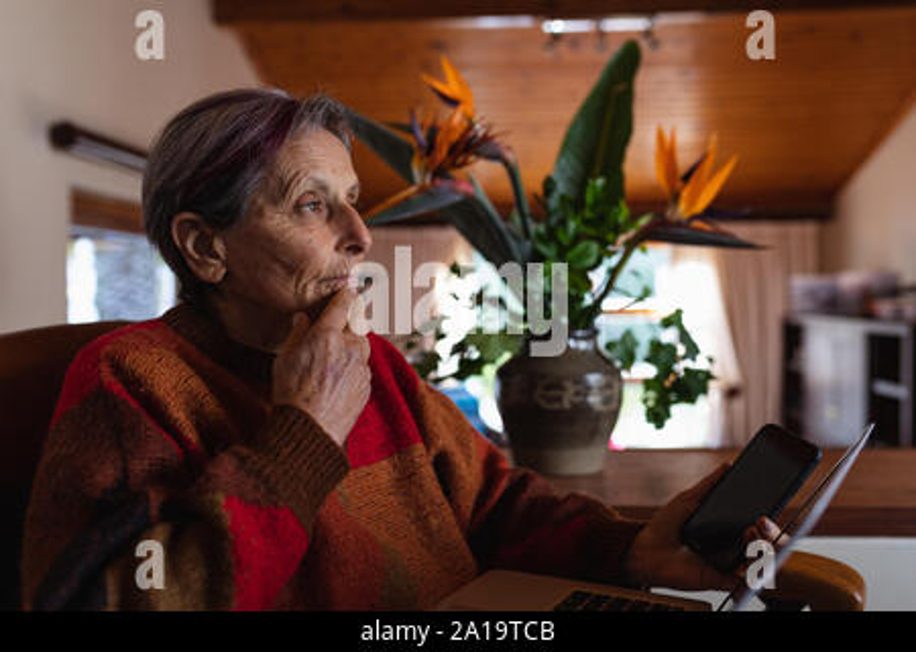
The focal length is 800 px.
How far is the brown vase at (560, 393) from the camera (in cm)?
133.5
